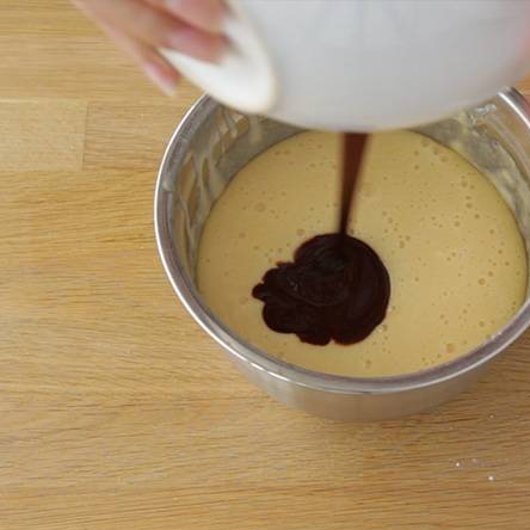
**In the real world, how wide is the pale yellow batter (centimeters)? Return JSON.**
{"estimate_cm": 18.8}

**Identify the one closer to the camera: the bowl rim at (x=369, y=382) or the pale yellow batter. Return JSON.**
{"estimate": "bowl rim"}

**Length of the straight line joining the pale yellow batter at (x=398, y=222) and the bowl rim at (x=369, y=382) (centimeters)? Return JSON.**
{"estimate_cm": 16.1}

